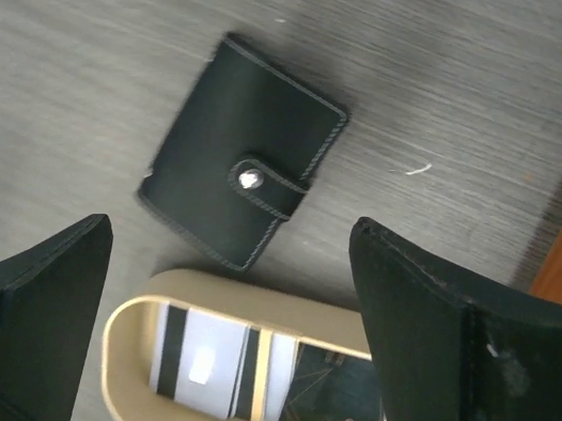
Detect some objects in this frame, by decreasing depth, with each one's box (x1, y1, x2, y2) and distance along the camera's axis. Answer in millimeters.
1. beige plastic tray: [102, 269, 371, 421], 276 mm
2. black leather wallet: [138, 33, 348, 270], 233 mm

